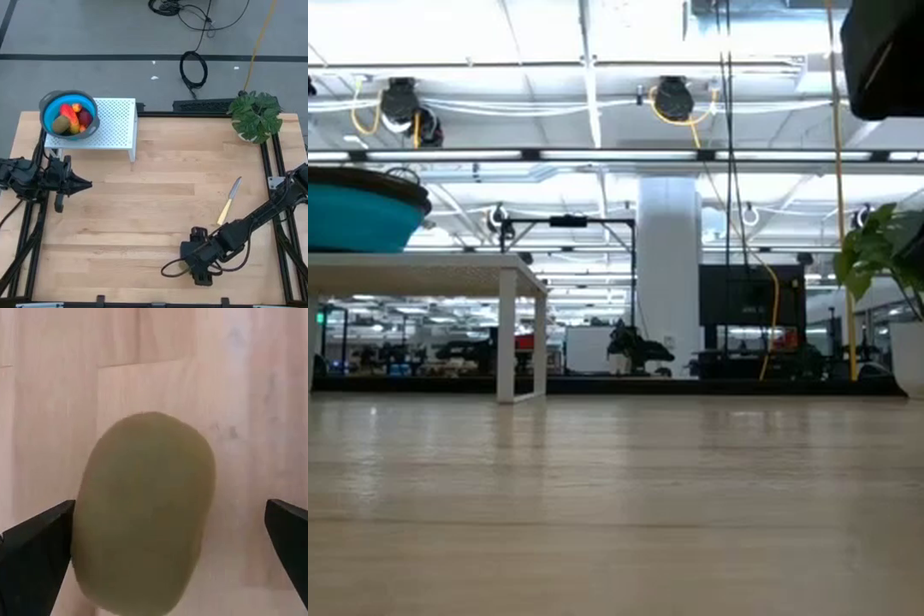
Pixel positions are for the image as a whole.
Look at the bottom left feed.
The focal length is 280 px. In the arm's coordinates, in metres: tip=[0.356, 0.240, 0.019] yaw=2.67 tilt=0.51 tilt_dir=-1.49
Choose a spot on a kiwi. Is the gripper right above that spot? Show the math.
Kiwi: at (143, 512)
Going straight down, the gripper lands at: (170, 510)
Offset right in the image ≈ -0.004 m
Offset up in the image ≈ 0.003 m
Image right, in the arm's axes = (cos(yaw), sin(yaw)) = (cos(2.67), sin(2.67)) = (-0.891, 0.454)
Image up, in the arm's axes = (-sin(yaw), cos(yaw)) = (-0.454, -0.891)
Move = offset right × image right + offset up × image up = -0.004 × (-0.891, 0.454) + 0.003 × (-0.454, -0.891) = (0.002, -0.004) m
Target = tip + move = (0.356, 0.240) + (0.002, -0.004) = (0.358, 0.236) m
Distance to move = √(0.002² + (-0.004)²) = 0.004 m
Lined up (within 0.02 m)? 0.004 < 0.02, so yes
